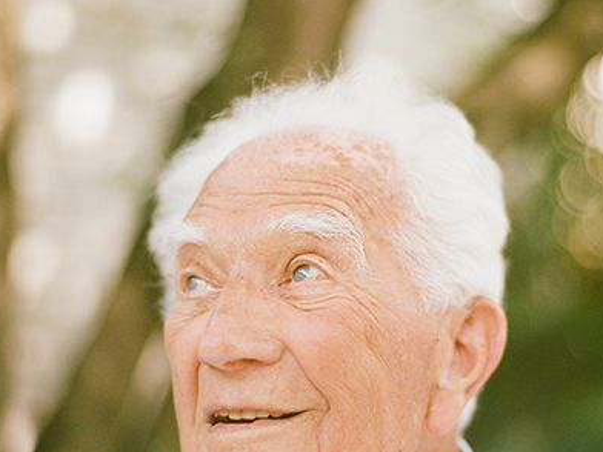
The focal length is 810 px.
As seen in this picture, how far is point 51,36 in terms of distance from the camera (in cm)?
394

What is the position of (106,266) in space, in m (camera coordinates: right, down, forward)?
(-0.97, 0.21, 4.04)

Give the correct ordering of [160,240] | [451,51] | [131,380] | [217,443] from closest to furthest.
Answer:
[217,443]
[160,240]
[131,380]
[451,51]

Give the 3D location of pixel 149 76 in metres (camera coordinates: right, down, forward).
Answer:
(-0.77, -0.76, 4.19)

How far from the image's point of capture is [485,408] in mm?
3941

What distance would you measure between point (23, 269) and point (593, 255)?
272 centimetres

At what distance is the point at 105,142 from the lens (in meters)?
4.04

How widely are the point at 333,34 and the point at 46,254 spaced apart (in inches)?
80.9

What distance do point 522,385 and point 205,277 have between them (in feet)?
9.32

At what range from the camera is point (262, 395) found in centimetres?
130

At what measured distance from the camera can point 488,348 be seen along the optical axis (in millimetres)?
1538

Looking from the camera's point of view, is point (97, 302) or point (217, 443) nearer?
point (217, 443)

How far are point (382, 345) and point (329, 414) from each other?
15 cm

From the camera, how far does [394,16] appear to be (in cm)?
494

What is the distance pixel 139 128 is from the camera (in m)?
4.14

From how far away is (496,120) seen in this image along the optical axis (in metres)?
2.67

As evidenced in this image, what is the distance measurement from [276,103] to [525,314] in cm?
251

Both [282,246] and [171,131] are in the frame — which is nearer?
[282,246]

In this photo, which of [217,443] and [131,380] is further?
[131,380]

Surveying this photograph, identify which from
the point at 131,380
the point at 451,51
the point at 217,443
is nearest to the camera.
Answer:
the point at 217,443

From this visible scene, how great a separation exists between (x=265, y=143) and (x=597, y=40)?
1570mm

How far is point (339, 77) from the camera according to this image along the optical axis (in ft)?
5.88

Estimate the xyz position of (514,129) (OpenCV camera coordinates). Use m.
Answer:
(0.71, -0.32, 2.69)
